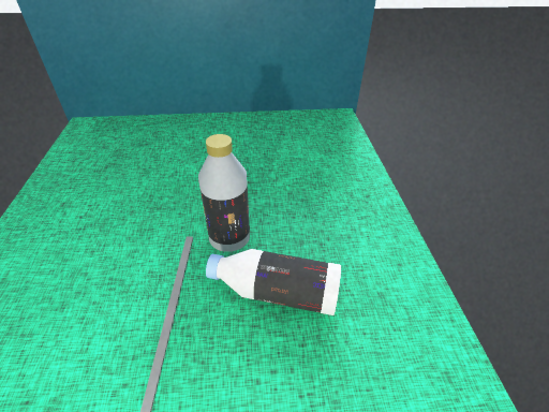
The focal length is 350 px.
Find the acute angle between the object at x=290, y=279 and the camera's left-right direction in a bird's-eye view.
13°
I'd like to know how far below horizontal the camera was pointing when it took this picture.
42°
